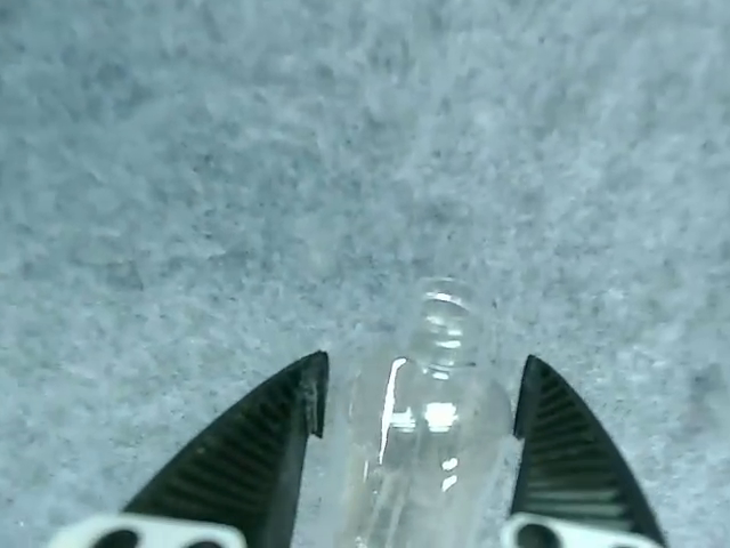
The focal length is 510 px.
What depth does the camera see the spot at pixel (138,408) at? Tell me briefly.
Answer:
Roughly 0.152 meters from the viewpoint.
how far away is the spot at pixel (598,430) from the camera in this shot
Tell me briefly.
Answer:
0.097 meters, roughly.
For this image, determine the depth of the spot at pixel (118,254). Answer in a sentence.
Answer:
That's 0.130 meters.
